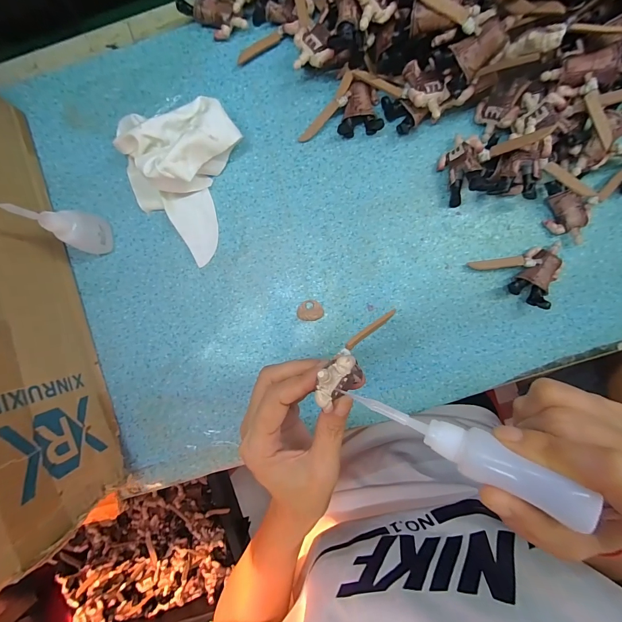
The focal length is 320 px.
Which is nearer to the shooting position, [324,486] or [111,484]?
[324,486]

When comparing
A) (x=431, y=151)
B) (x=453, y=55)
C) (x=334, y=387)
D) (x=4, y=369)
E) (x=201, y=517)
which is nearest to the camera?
(x=334, y=387)

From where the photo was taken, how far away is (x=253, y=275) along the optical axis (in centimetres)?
30.6

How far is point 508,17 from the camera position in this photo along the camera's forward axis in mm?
232

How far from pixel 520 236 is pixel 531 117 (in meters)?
0.097

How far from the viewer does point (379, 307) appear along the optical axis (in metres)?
0.303

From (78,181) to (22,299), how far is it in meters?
0.133

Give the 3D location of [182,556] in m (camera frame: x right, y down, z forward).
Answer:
(-0.217, 0.417, 0.545)

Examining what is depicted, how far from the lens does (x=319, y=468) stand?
0.198m

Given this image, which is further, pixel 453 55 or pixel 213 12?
pixel 213 12

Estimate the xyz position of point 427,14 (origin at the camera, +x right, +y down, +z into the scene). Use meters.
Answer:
(0.087, -0.221, 0.239)

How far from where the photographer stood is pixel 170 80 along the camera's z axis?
306mm

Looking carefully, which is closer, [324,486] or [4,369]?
[324,486]

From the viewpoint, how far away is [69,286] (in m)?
0.302

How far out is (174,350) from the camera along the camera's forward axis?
0.308 meters

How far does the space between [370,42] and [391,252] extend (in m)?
0.173

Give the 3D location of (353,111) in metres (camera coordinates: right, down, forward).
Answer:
(0.038, -0.176, 0.282)

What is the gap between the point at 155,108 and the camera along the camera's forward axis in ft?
1.005

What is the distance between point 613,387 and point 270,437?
1.095 feet

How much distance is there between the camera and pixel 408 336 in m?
0.304

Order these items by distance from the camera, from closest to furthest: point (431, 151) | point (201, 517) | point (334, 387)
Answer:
point (334, 387) < point (431, 151) < point (201, 517)

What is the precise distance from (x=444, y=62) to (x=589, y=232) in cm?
19.9

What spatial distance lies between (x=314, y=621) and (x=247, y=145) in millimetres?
387
